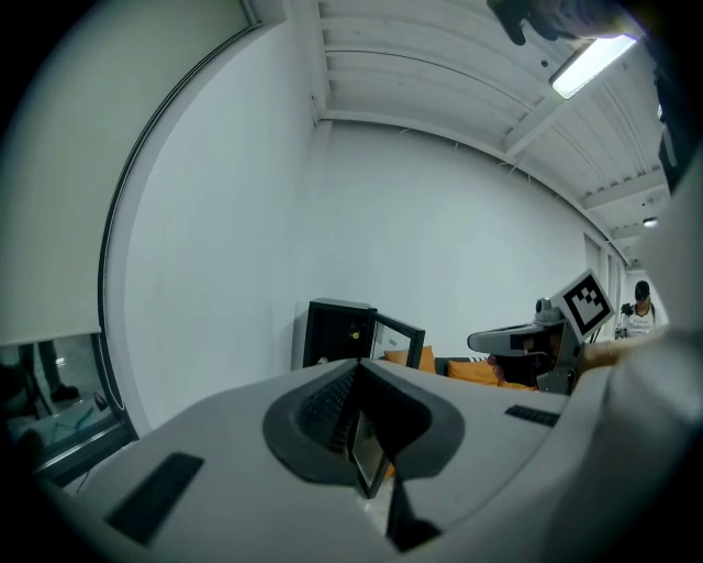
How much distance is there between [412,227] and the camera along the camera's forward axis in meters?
1.278

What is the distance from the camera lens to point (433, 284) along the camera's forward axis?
125.7 centimetres

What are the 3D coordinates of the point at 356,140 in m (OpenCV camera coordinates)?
(0.020, -1.324, 1.313)

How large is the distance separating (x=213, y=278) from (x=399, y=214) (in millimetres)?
1300

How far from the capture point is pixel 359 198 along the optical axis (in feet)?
4.224

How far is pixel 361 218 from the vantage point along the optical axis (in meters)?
1.281

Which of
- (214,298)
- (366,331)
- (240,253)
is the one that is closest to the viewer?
(214,298)

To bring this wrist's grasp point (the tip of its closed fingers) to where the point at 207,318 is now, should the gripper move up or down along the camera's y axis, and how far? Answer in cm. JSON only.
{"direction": "down", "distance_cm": 11.1}

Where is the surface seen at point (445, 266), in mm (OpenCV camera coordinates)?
(747, -101, 1262)

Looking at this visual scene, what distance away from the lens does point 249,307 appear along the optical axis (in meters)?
0.859

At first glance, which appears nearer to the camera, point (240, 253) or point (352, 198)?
point (240, 253)

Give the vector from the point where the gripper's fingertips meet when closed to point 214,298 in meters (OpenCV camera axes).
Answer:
(-0.609, 0.031, 0.480)

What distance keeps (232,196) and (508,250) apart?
7.020 ft

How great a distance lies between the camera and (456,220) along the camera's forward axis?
4.197 ft

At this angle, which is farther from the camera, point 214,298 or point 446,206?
point 446,206

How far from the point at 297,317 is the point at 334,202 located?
967 mm

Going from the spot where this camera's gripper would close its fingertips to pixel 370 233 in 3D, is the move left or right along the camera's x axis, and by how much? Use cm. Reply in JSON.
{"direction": "right", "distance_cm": 12.1}

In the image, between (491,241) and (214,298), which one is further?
(491,241)

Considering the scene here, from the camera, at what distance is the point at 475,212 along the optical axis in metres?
1.281

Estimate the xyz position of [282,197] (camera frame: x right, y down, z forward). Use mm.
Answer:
(-498, -570, 1039)

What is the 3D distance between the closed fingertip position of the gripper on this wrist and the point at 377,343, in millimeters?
778

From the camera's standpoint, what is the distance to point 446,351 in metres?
1.232

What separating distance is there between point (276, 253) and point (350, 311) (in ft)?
2.185

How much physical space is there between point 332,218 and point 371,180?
480 millimetres

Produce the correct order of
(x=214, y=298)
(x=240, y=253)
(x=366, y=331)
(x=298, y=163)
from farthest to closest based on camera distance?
1. (x=298, y=163)
2. (x=366, y=331)
3. (x=240, y=253)
4. (x=214, y=298)

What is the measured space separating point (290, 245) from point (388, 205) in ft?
2.784

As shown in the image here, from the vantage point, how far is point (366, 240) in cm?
127.3
